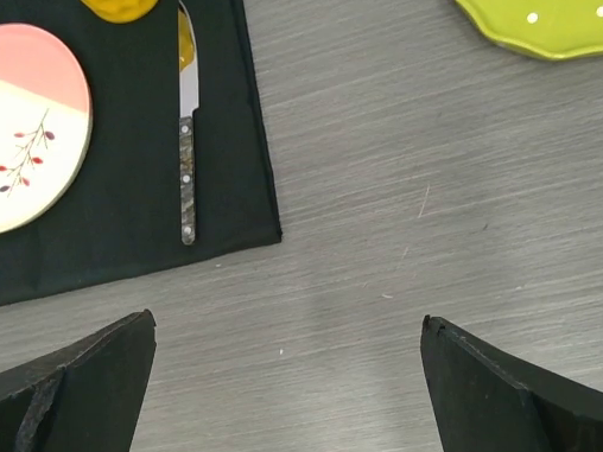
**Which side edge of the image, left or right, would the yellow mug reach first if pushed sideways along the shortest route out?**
left

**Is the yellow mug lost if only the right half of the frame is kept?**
yes

